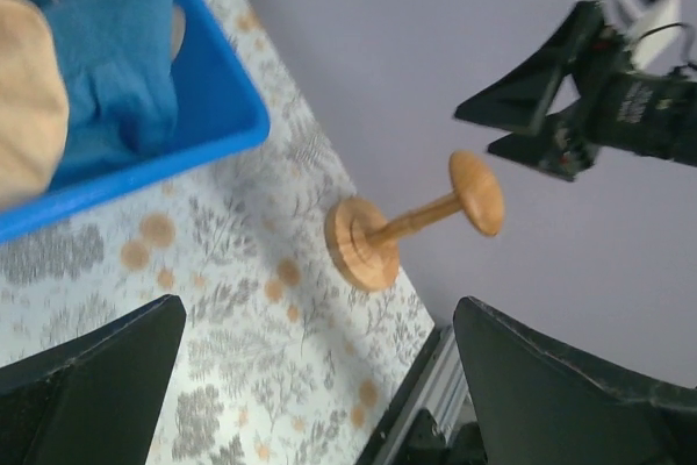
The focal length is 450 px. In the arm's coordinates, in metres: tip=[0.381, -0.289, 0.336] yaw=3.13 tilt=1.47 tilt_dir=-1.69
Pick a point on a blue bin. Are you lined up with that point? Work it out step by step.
Blue bin: pixel (223, 116)
Spot straight below the gripper: (25, 424)
Offset right in the image ≈ 0.068 m
Offset up in the image ≈ 0.307 m
Image right, in the arm's axes = (cos(yaw), sin(yaw)) = (cos(3.13), sin(3.13)) = (-1.000, 0.012)
Image up, in the arm's axes = (-sin(yaw), cos(yaw)) = (-0.012, -1.000)
Move = offset right · image right + offset up · image up = 0.068 · (-1.000, 0.012) + 0.307 · (-0.012, -1.000) = (-0.072, -0.306) m
Goal = tip + move = (0.381, -0.289) + (-0.072, -0.306) = (0.309, -0.595) m
Length of the move = √((-0.072)² + (-0.306)²) = 0.314 m
Lined up (within 0.02 m)? 0.314 ≥ 0.02, so no
